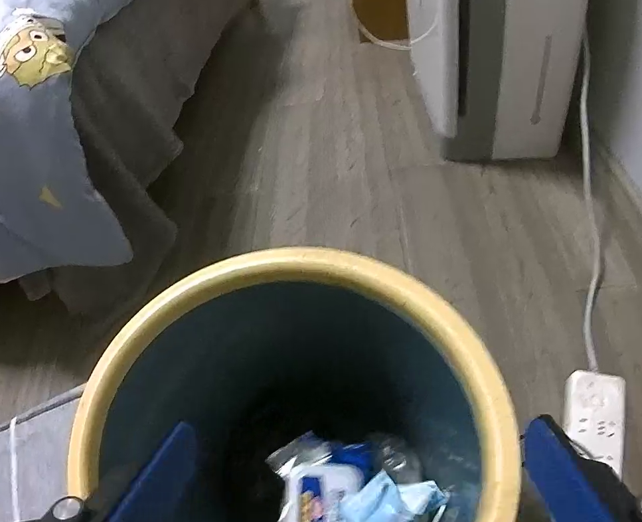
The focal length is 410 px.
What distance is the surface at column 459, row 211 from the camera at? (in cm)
62.0 centimetres

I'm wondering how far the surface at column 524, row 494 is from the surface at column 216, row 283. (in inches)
14.9 inches

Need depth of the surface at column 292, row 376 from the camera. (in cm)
33.6 centimetres

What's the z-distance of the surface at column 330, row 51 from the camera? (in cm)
111.8 centimetres

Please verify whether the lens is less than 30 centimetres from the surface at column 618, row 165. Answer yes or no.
no

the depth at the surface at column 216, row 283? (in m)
0.262 metres

